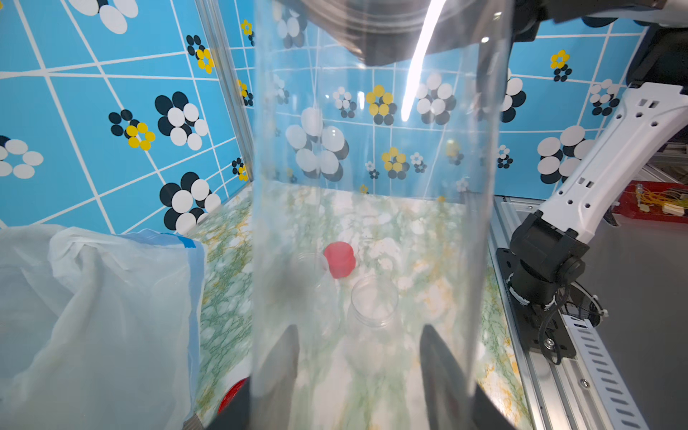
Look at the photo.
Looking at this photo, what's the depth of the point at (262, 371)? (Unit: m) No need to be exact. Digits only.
0.07
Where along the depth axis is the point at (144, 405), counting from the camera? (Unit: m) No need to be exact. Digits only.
0.15
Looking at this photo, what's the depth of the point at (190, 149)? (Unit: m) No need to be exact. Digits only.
0.62
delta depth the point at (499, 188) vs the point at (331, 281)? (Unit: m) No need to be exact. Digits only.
0.58
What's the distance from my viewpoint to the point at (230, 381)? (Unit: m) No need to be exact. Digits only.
0.34
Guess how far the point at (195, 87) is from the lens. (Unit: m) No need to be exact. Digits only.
0.61
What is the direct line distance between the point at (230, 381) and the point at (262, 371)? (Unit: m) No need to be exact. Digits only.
0.36
